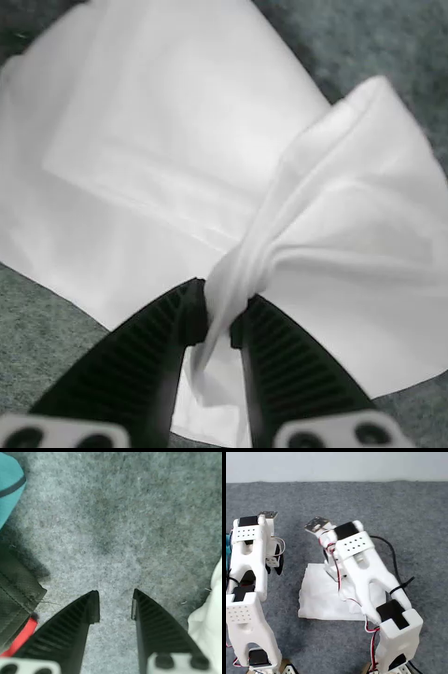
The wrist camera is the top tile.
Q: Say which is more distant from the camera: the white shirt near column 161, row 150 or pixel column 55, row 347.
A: pixel column 55, row 347
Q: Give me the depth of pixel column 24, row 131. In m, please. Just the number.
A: 0.175
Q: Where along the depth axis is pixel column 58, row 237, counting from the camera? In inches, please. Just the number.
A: 7.3
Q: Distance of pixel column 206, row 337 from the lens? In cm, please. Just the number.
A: 12.6
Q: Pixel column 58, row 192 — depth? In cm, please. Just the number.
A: 17.6
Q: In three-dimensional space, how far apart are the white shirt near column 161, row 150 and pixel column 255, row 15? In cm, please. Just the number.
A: 5.9
